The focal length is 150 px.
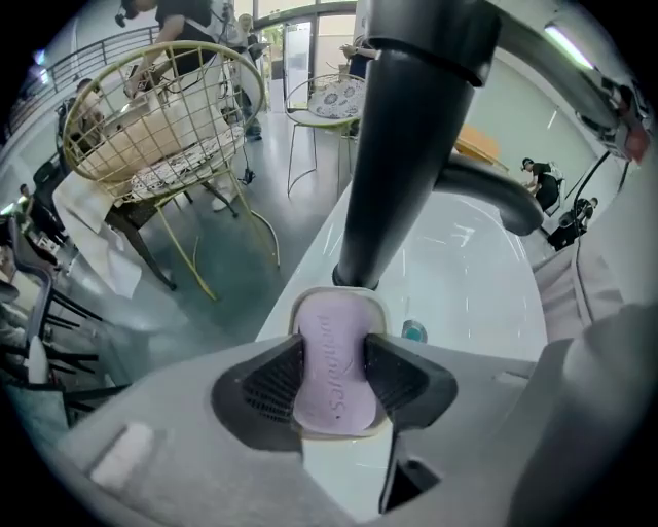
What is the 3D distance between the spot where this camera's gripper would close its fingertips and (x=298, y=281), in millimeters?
64

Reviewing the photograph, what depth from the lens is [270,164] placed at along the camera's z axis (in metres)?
1.25

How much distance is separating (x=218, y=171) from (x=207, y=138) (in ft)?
0.99

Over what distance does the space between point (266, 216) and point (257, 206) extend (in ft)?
0.44

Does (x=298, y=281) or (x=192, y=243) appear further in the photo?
(x=192, y=243)

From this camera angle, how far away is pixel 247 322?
0.55m

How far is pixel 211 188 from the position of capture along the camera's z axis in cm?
65.8

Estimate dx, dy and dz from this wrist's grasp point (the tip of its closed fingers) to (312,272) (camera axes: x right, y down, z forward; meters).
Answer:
(-0.027, -0.040, 0.047)

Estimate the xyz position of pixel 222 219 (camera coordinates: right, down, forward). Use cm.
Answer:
(-67.0, -24.4, 82.8)

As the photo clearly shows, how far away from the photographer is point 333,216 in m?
0.20

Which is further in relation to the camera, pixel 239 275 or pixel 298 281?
pixel 239 275

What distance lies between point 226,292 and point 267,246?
0.28m

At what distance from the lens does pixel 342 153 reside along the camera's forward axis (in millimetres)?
1477

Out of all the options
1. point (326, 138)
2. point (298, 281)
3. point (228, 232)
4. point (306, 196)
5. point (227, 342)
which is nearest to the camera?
point (298, 281)

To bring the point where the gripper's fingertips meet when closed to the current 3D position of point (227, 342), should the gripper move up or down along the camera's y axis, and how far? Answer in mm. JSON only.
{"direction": "down", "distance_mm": 274}

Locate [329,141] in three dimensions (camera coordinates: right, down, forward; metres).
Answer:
(-0.018, -1.492, 1.686)

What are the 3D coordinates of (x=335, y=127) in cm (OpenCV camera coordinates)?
(2.4, -67.7, 65.1)

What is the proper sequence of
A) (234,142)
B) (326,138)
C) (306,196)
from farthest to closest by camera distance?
1. (326,138)
2. (306,196)
3. (234,142)

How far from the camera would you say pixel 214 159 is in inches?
12.33

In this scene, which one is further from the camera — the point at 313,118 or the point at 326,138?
the point at 326,138

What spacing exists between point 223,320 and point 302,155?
1549mm

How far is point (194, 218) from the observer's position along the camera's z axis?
819 mm

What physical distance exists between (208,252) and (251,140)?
6.135 feet

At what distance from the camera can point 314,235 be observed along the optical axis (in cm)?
82.1

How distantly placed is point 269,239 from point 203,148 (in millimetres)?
503

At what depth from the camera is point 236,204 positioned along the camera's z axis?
90.9cm
